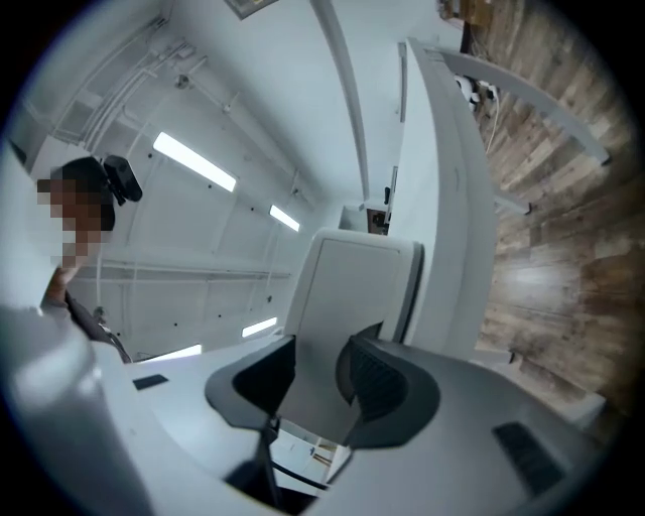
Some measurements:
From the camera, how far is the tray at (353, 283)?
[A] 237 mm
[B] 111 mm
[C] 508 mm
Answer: B
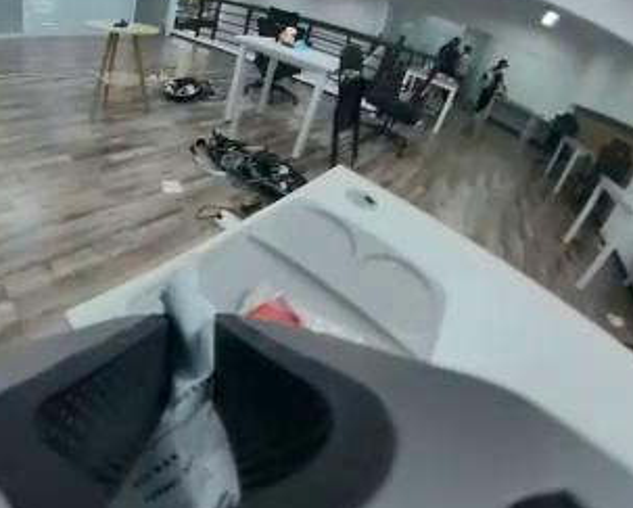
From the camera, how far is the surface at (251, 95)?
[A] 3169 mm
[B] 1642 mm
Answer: A
